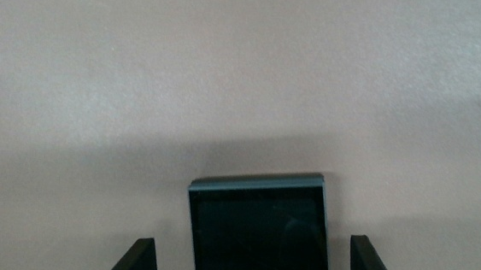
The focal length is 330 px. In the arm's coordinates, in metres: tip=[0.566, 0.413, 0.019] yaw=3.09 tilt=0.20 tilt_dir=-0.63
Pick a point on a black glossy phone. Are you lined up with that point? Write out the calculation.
Black glossy phone: at (259, 245)
Going straight down, the gripper lands at: (255, 239)
Error right in the image ≈ 0.002 m
Error up in the image ≈ -0.004 m
Image right, in the arm's axes = (cos(yaw), sin(yaw)) = (cos(3.09), sin(3.09)) = (-0.999, 0.052)
Image up, in the arm's axes = (-sin(yaw), cos(yaw)) = (-0.052, -0.999)
Move = error right × image right + error up × image up = 0.002 × (-0.999, 0.052) + (-0.004) × (-0.052, -0.999) = (-0.002, 0.004) m
New position = tip + move = (0.566, 0.413) + (-0.002, 0.004) = (0.564, 0.417) m
Length of the move = √((-0.002)² + 0.004²) = 0.004 m
Lined up (within 0.02 m)? 0.004 < 0.02, so yes
